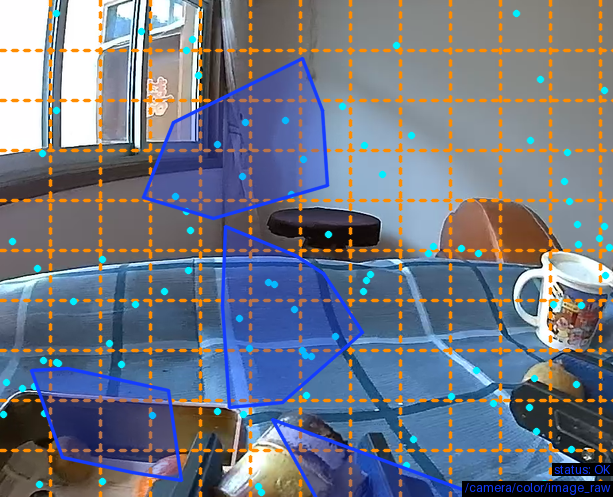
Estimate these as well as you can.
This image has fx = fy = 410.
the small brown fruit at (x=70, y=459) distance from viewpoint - 0.18 m
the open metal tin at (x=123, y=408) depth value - 0.20 m
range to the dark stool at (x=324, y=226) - 2.11 m
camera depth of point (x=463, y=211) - 1.72 m
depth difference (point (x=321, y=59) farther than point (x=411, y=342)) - 2.05 m
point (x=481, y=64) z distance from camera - 2.18 m
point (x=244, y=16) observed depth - 2.17 m
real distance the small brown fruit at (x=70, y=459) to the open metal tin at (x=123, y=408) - 0.04 m
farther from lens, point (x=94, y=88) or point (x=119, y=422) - point (x=94, y=88)
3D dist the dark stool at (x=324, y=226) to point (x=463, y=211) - 0.72 m
